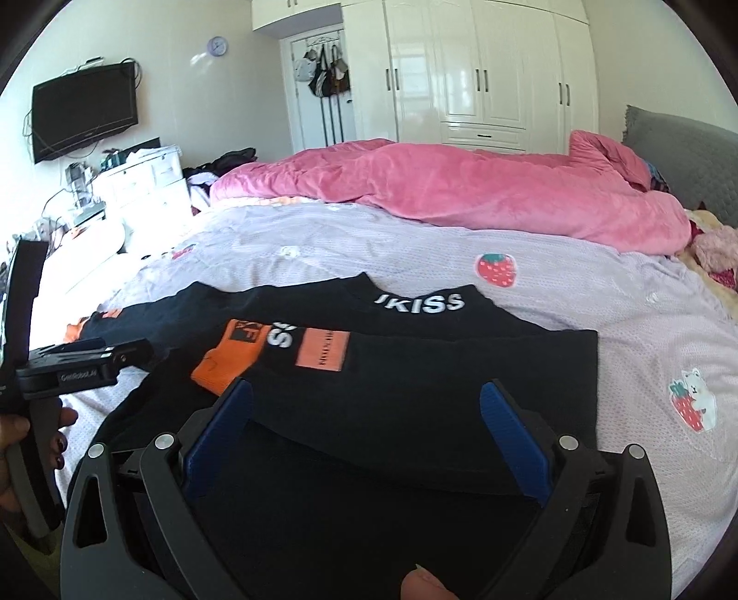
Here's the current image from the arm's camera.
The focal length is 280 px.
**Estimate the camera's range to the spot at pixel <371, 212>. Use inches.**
21.6

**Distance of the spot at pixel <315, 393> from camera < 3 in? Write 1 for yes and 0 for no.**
0

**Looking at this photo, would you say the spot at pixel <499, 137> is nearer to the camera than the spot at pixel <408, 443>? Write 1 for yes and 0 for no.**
0

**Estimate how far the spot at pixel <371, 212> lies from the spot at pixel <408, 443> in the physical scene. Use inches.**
18.3

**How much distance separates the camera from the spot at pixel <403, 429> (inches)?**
7.2

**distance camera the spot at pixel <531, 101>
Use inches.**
68.5

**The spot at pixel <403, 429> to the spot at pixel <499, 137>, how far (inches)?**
107.6

